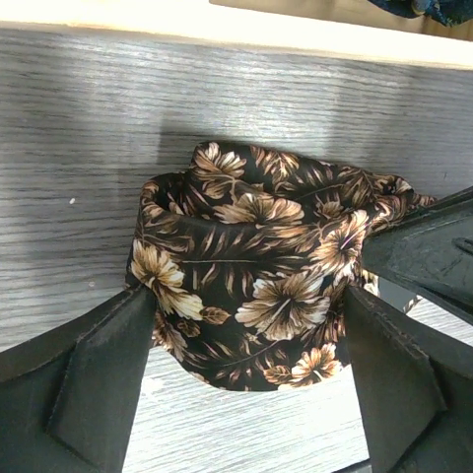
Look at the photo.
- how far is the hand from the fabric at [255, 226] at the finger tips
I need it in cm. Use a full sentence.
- The gap from the gripper tips to the fabric at [255, 226] is around 3.3 cm.
